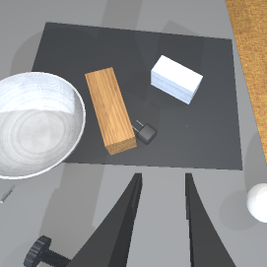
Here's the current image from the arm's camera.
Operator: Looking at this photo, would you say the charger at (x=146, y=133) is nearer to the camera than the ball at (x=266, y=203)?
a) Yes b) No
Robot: b
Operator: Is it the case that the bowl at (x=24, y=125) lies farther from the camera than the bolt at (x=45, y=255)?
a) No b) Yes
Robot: b
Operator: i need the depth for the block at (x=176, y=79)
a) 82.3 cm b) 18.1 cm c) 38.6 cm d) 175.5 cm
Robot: c
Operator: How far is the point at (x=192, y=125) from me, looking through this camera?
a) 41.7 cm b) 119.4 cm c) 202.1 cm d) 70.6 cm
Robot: a
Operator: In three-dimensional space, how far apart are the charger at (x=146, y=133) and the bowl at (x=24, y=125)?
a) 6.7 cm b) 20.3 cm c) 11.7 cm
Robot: b
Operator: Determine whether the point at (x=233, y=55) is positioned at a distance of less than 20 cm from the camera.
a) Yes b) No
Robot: b
